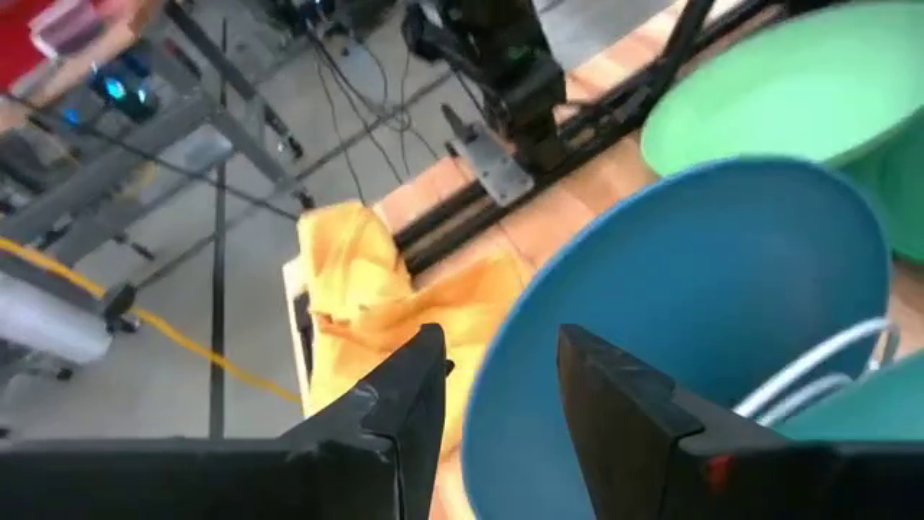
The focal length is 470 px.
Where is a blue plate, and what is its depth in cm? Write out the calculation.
Position in the image: (729, 266)
Endpoints: (463, 459), (853, 188)
Size in pixels = √((853 - 463)² + (459 - 188)²) = 475 px
True size ≈ 22.0 cm
Distance from the camera = focal length × true size / size in pixels = 470 × 22.0 / 475 = 21.8 cm
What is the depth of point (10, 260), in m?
1.990
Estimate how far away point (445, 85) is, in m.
2.476
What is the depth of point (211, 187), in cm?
295.3
